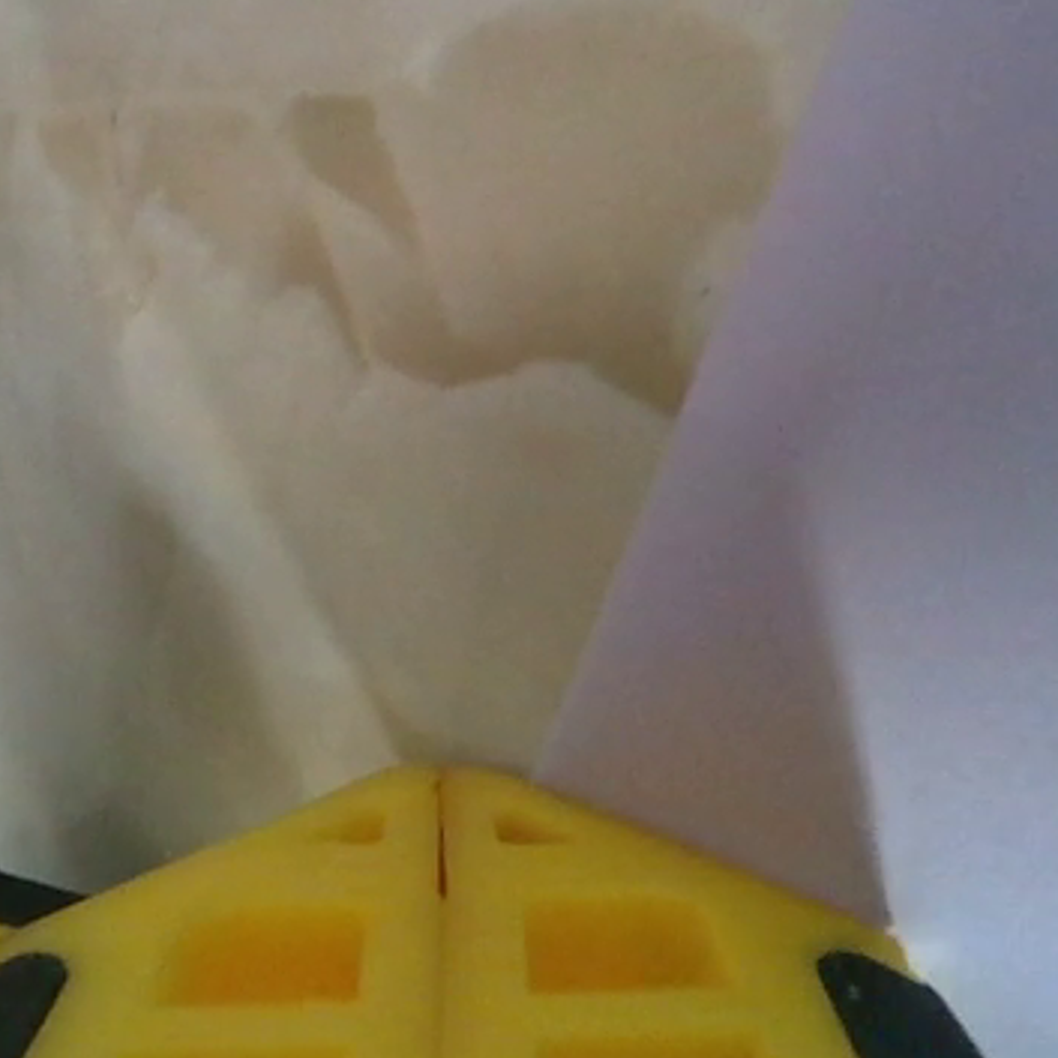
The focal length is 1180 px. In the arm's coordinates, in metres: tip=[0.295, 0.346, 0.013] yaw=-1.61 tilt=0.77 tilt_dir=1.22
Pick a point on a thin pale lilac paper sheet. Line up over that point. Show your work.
Thin pale lilac paper sheet: at (999, 618)
Spot straight below the gripper: (456, 817)
Offset right in the picture ≈ 0.038 m
Offset up in the picture ≈ 0.029 m
Picture right, in the arm's axes = (cos(yaw), sin(yaw)) = (cos(-1.61), sin(-1.61)) = (-0.039, -0.999)
Picture up, in the arm's axes = (-sin(yaw), cos(yaw)) = (0.999, -0.039)
Move = offset right × picture right + offset up × picture up = 0.038 × (-0.039, -0.999) + 0.029 × (0.999, -0.039) = (0.027, -0.039) m
Goal = tip + move = (0.295, 0.346) + (0.027, -0.039) = (0.322, 0.307) m
Distance to move = √(0.027² + (-0.039)²) = 0.047 m
Lined up before moving (within 0.02 m)? 0.047 ≥ 0.02, so no
